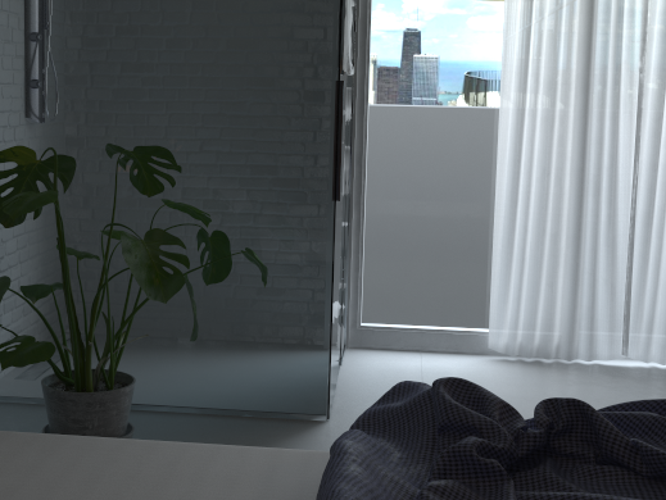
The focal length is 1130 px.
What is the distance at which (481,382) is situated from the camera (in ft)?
16.1

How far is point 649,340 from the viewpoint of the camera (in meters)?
5.29

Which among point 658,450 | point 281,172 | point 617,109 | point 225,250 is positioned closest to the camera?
point 658,450

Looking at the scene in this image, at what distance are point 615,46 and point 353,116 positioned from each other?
1.20m

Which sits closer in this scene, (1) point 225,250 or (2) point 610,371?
(1) point 225,250

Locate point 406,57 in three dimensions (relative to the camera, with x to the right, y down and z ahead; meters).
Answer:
(0.34, -0.90, 5.30)

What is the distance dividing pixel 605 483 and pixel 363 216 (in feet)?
10.8

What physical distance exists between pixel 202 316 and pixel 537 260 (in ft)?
5.74

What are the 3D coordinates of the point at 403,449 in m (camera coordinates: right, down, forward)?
(0.14, 0.39, 2.26)

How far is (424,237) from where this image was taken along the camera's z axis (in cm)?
542

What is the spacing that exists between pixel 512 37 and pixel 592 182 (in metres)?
0.75

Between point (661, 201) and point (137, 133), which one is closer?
point (137, 133)

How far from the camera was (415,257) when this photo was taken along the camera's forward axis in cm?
544

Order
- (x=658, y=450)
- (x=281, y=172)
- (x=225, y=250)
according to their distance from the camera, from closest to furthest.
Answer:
(x=658, y=450), (x=225, y=250), (x=281, y=172)

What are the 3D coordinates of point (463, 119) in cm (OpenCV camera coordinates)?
(61, -61, 533)

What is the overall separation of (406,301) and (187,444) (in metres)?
2.97

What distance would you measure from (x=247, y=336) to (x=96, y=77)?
1118 mm

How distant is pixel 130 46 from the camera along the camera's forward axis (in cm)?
412

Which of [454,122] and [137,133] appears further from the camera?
[454,122]

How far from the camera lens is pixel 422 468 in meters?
2.17

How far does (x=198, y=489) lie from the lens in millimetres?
2304

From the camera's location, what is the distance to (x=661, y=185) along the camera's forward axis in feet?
17.1

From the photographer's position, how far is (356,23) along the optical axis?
522cm
